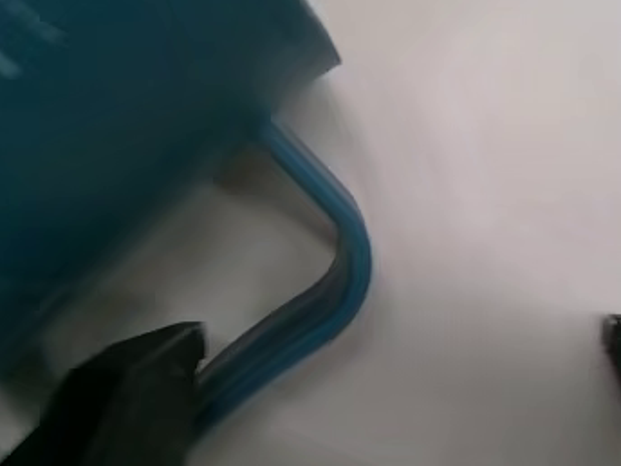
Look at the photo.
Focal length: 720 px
does the surface at [120, 389] sit further than 2 in away from the lens
Write 1 for yes and 0 for no. -> 1
Say the depth of the surface at [486, 215]. -> It's roughly 4.1 in from the lens.
Tell me how far into the scene the surface at [286, 47] sits, measured from the camera. -> Approximately 3.3 in.
depth from camera for the surface at [291, 40] -> Roughly 3.3 in from the viewpoint.
So how far away from us is the surface at [381, 165] in this picture? -> It's roughly 4.2 in from the lens.
distance from camera to the surface at [125, 434]? -> That's 2.8 in.
